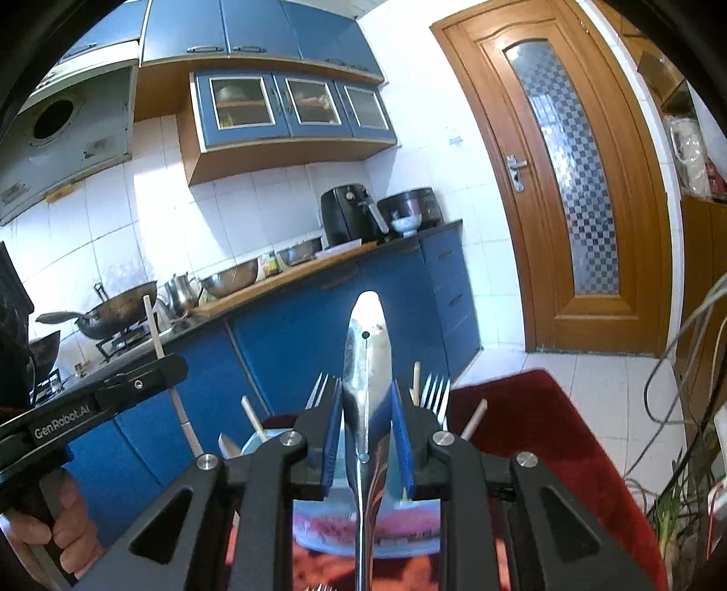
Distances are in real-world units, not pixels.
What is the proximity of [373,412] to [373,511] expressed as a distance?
1.72 inches

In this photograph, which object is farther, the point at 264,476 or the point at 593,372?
the point at 593,372

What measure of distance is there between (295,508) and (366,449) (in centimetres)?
16.3

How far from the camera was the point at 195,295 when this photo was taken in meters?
0.910

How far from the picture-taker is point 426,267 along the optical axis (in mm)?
1210

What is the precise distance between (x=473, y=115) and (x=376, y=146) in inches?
22.70

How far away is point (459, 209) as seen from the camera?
4.613ft

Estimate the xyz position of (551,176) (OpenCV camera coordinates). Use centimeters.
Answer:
(86.7, -57.1, 99.8)

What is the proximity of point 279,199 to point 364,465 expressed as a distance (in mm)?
1377

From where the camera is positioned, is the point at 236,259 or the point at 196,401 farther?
the point at 236,259

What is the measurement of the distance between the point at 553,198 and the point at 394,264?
2.768 ft

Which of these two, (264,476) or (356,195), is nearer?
(264,476)

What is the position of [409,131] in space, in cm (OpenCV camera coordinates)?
(26.4, -95.3, 140.9)

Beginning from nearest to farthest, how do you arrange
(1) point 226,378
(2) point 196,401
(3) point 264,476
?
1. (3) point 264,476
2. (2) point 196,401
3. (1) point 226,378

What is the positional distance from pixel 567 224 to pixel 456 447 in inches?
54.81

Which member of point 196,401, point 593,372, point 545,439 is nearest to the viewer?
point 545,439

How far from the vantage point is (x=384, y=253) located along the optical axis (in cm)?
102.6

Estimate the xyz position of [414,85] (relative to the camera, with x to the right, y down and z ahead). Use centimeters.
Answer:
(28.6, -121.0, 125.4)

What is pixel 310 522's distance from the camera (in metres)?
0.189

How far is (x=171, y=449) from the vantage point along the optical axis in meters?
0.482

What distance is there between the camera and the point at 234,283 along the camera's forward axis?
2.539ft

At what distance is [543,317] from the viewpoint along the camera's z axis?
4.140 feet

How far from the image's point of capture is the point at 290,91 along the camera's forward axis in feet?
3.222
